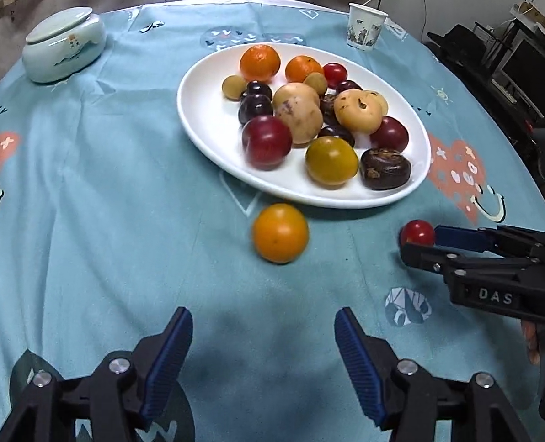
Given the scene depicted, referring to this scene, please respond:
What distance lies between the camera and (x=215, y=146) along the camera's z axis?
22.4 cm

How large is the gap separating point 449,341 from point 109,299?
260 mm

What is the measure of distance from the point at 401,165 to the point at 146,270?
0.22m

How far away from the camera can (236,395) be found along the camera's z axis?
143 mm

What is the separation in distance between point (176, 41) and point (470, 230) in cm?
44.4

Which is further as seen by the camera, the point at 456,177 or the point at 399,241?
the point at 456,177

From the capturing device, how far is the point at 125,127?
237 millimetres

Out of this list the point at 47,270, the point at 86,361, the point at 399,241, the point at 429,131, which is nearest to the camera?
the point at 86,361

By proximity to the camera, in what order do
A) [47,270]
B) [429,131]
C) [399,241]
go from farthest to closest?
[429,131] → [399,241] → [47,270]

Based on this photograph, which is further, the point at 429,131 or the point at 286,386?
the point at 429,131

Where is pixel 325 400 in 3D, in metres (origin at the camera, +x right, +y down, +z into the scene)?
(0.035, 0.113, 0.150)

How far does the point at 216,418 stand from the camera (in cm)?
13.3

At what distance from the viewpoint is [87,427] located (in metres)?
0.10

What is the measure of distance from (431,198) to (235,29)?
39.2 cm

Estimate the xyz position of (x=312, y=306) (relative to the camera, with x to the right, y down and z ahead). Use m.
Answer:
(0.027, 0.057, 0.183)

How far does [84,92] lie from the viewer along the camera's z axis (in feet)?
0.84

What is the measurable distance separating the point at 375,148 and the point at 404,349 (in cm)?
17.3

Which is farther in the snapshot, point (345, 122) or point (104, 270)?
point (345, 122)

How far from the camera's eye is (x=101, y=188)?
0.653 feet

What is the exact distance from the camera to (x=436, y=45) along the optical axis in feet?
3.24

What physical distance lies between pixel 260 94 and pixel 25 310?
10.06 inches

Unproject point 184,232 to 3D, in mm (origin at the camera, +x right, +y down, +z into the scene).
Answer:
(-63, 8, 193)

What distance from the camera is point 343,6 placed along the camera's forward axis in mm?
893
